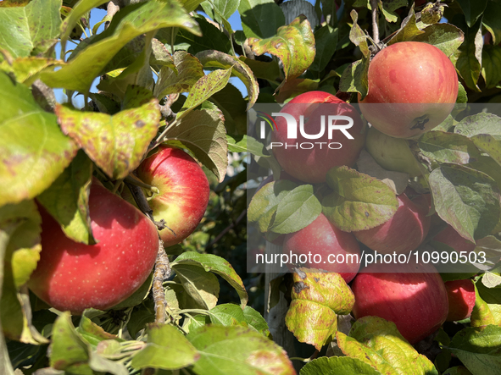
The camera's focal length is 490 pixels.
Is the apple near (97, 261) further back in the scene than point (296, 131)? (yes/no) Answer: No.
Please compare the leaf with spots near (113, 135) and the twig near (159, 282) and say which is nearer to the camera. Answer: The leaf with spots.
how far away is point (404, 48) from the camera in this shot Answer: 39 cm.
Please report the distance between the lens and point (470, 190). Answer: 41 cm.
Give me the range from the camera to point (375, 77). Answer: 39 cm.
